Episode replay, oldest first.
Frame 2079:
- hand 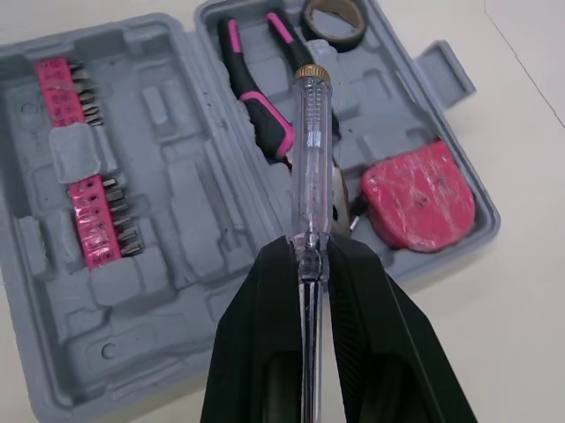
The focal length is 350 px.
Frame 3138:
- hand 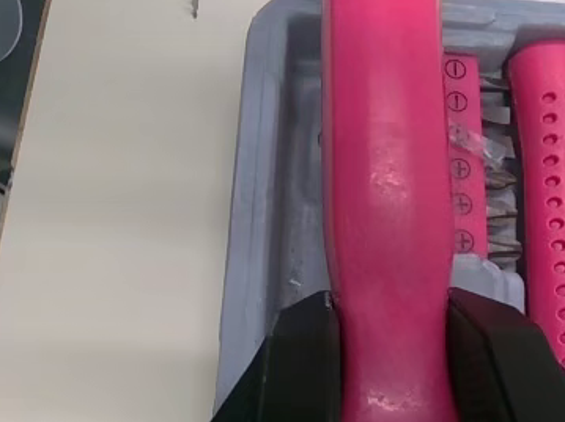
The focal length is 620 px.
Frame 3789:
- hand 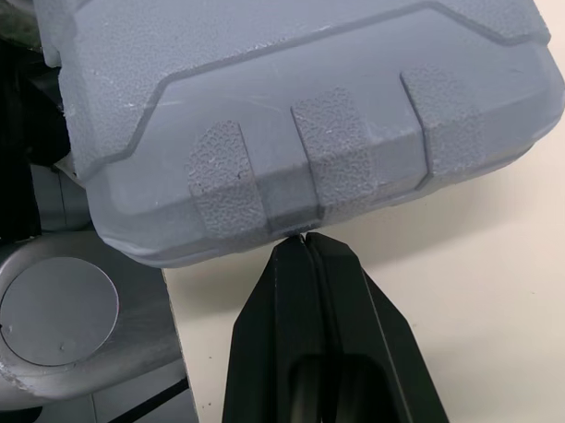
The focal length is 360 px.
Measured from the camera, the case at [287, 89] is 73 mm away.
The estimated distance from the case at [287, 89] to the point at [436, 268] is 73 mm.
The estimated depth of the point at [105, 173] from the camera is 73 mm.
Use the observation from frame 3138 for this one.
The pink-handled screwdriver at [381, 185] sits 91 mm from the camera.
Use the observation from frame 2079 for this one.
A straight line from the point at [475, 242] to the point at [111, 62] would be 236 mm long.
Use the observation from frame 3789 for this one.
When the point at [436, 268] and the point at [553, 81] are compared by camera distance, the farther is the point at [436, 268].
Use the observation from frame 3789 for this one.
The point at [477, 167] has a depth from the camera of 82 mm.
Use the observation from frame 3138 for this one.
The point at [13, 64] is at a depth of 248 mm.
